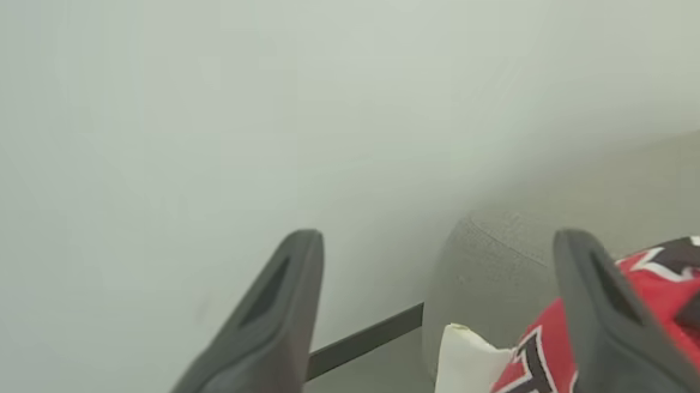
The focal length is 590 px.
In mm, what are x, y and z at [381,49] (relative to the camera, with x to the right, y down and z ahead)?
(42, -189, 755)

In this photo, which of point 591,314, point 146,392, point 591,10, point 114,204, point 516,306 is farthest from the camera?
point 591,10

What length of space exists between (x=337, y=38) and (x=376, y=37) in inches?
2.26

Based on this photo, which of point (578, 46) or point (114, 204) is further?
point (578, 46)

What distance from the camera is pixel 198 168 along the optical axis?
0.693 metres

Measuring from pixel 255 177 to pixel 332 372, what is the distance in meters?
0.359

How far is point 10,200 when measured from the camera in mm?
604

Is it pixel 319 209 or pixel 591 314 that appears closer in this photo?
pixel 591 314

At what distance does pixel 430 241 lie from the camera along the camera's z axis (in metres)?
0.953

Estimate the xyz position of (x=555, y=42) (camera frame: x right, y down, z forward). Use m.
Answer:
(0.341, -0.256, 0.933)

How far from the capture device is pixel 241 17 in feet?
2.125

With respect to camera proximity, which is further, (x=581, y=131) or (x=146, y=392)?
(x=581, y=131)

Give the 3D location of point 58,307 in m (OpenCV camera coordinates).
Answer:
(-0.299, 0.115, 0.670)

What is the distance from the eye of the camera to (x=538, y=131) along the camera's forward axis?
39.32 inches

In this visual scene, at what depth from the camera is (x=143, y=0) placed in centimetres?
59.3

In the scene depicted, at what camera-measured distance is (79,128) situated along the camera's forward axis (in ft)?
2.006

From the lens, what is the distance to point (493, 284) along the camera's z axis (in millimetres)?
594

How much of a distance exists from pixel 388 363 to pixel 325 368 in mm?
99

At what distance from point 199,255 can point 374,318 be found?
0.328m

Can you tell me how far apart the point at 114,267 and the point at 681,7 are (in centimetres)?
112.4

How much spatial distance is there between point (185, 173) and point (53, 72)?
0.165m

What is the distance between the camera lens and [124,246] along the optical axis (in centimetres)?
68.3

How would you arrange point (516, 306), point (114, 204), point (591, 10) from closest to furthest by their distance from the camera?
point (516, 306), point (114, 204), point (591, 10)
